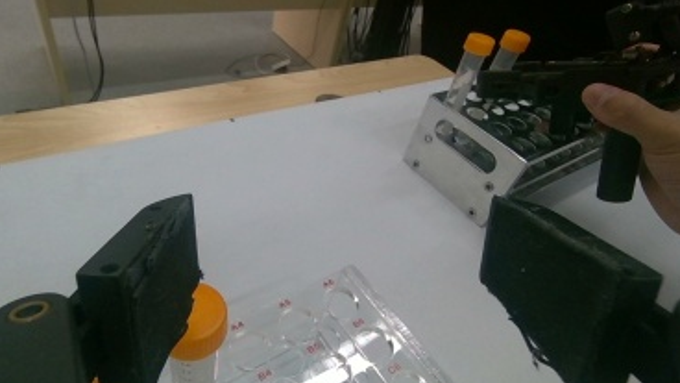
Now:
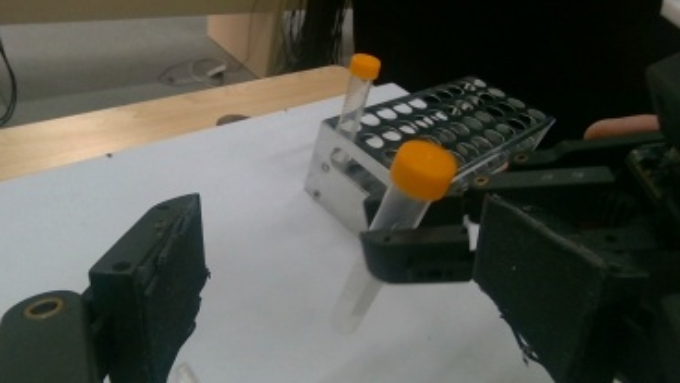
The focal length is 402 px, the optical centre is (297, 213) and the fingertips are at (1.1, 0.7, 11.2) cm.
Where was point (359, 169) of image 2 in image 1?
[462, 140]
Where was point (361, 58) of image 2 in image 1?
[477, 37]
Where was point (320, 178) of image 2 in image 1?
[421, 149]
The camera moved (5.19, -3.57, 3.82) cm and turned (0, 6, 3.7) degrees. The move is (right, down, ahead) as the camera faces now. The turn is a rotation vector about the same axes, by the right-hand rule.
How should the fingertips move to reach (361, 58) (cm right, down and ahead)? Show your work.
Match in image 1: (477, 37)
Lens distortion: small
With the camera's turn undone = (477, 37) rotated by (0, -6, -3.7) degrees = (418, 34)
Shift in x = 418 - 361 = 57 px
Pixels from centre = 418 - 297 = 121 px
Depth = (focal length * move right - pixels from centre * move ahead) / shift = (402 * 5.19 - 121 * 3.82) / 57 = (2086.38 - 462.22) / 57 = 1624.16 / 57 = 28.5 cm
Right of the camera = (x - centre x) * depth / focal length = (361 - 297) * 28.5 / 402 = 4.5 cm
Down from the camera = (y - centre y) * depth / focal length = (58 - 213) * 28.5 / 402 = -11.0 cm
From the fingertips = (right, down, depth) - fingertips = (4.5, -11.0, 28.5) - (1.1, 0.7, 11.2) = (3.4, -11.7, 17.3) cm
Between the fingers? no
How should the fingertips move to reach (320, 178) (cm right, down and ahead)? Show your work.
Match in image 1: (421, 149)
Lens distortion: small
With the camera's turn undone = (421, 149) rotated by (0, -6, -3.7) degrees = (372, 144)
Shift in x = 372 - 320 = 52 px
Pixels from centre = 372 - 297 = 75 px
Depth = (focal length * move right - pixels from centre * move ahead) / shift = (402 * 5.19 - 75 * 3.82) / 52 = (2086.38 - 286.5) / 52 = 1799.88 / 52 = 34.6 cm
Right of the camera = (x - centre x) * depth / focal length = (320 - 297) * 34.6 / 402 = 2.0 cm
Down from the camera = (y - centre y) * depth / focal length = (178 - 213) * 34.6 / 402 = -3.0 cm
From the fingertips = (right, down, depth) - fingertips = (2.0, -3.0, 34.6) - (1.1, 0.7, 11.2) = (0.9, -3.7, 23.4) cm
Between the fingers? no
